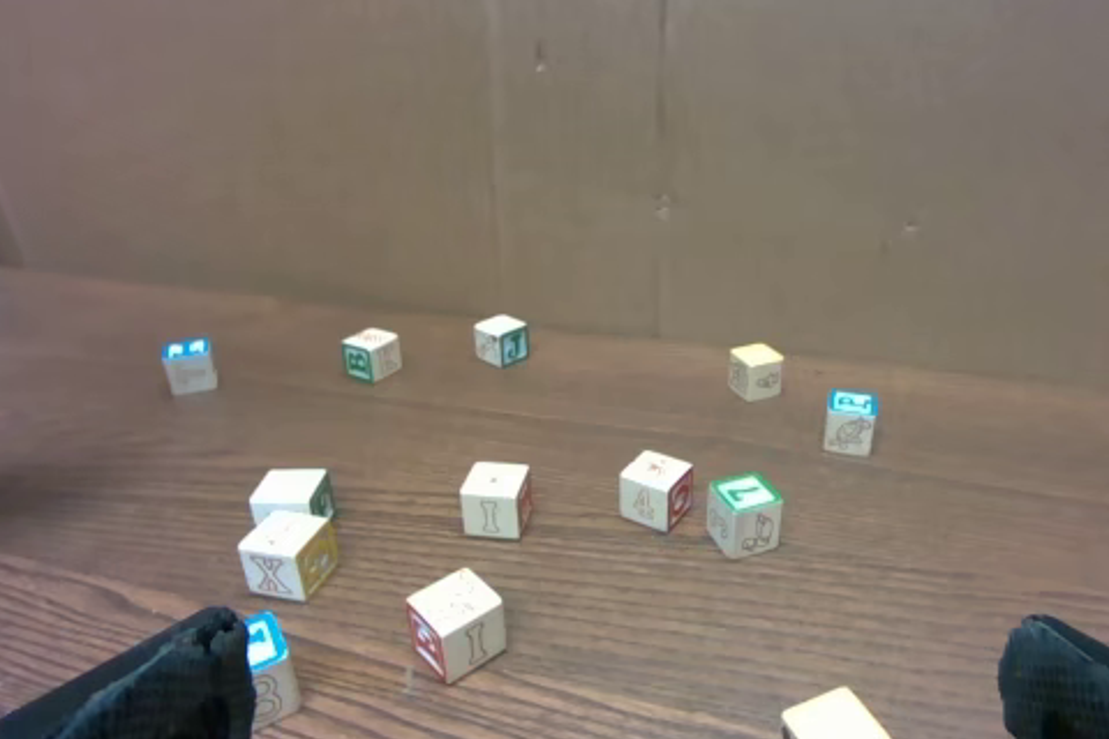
> Putting the white cube near column 458, row 629 and the pale yellow cube near column 756, row 363 in a lunchbox without changing their sideways order in the image, on which side does the pale yellow cube near column 756, row 363 end up: right or left?
Right.
> Sorting objects by depth in ascending order, with depth measured from the camera, which comes last, the pale yellow cube near column 756, row 363 or the white cube near column 458, row 629?
The pale yellow cube.
> If the photo were rotated 90 degrees counterclockwise, would the white cube near column 458, row 629 appear below or above the pale yellow cube near column 756, row 363?
Below.
> Suppose scene points in front of the lens get negative z values. Which object's z is the maximum of the two, the white cube near column 458, row 629 or the pale yellow cube near column 756, row 363?
The white cube.
